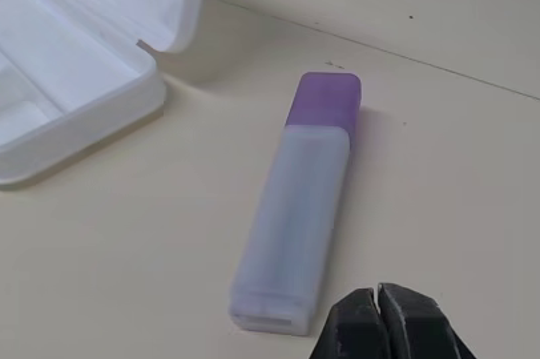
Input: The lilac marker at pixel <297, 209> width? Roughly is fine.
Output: Roughly 0.03 meters
